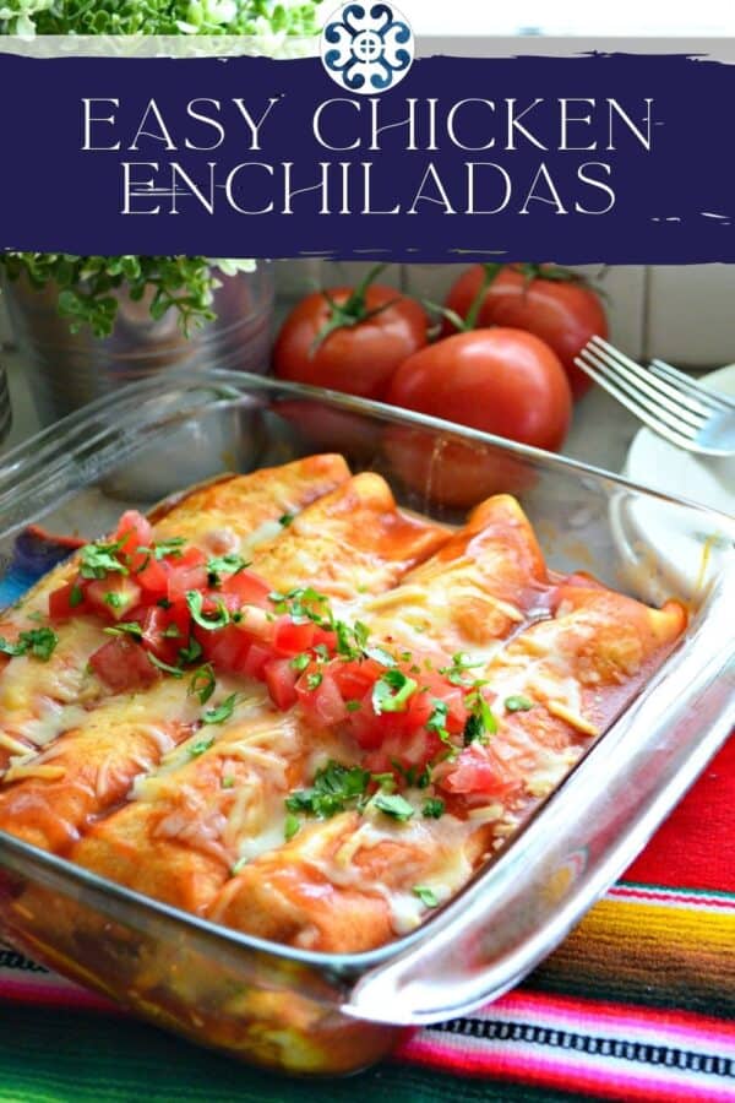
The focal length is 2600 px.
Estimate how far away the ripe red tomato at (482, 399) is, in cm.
103.5
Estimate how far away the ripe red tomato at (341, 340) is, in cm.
107.9
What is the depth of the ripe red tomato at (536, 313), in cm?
109.8
